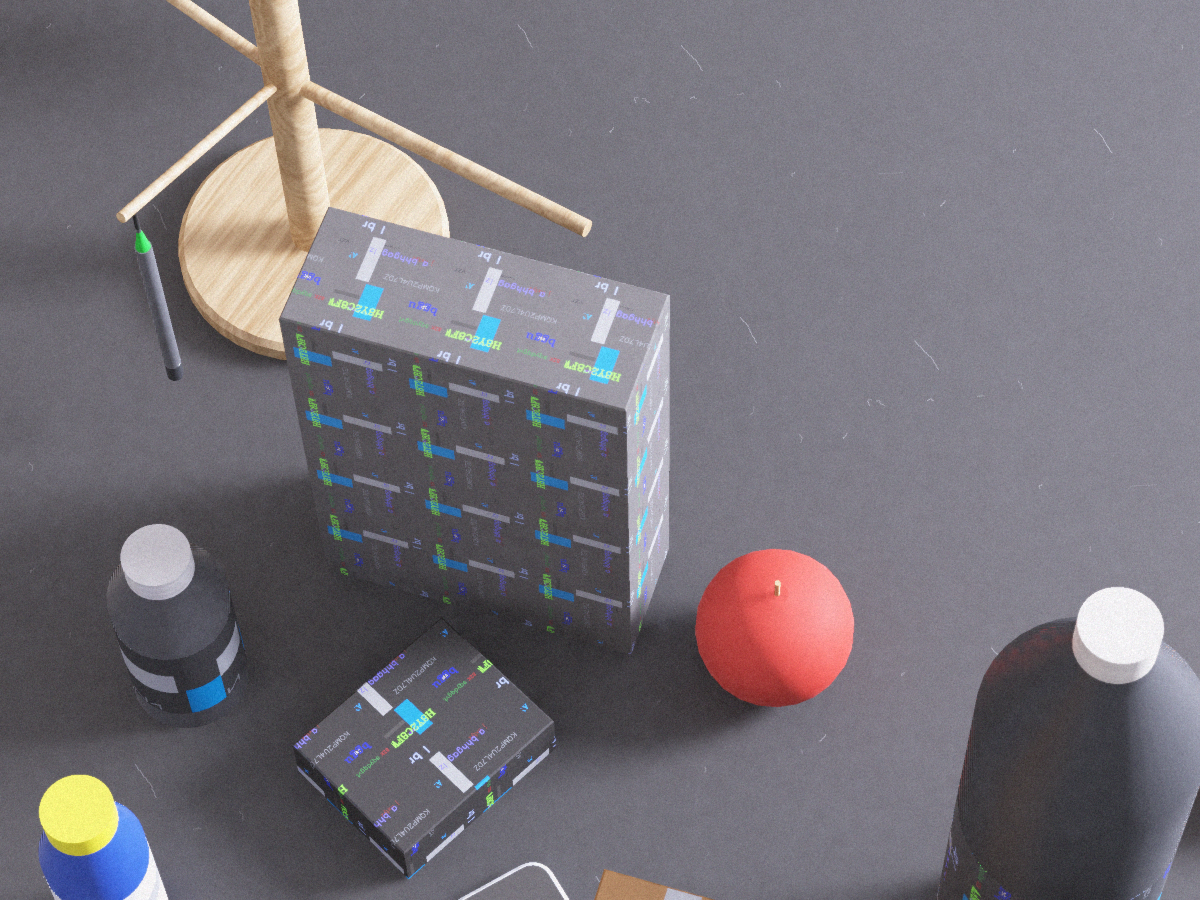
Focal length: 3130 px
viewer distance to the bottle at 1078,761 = 1.12 metres.
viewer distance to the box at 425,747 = 1.38 metres.
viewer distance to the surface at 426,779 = 1.37 metres.
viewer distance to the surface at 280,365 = 1.52 metres.
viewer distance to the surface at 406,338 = 1.27 metres.
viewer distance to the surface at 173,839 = 1.39 metres.
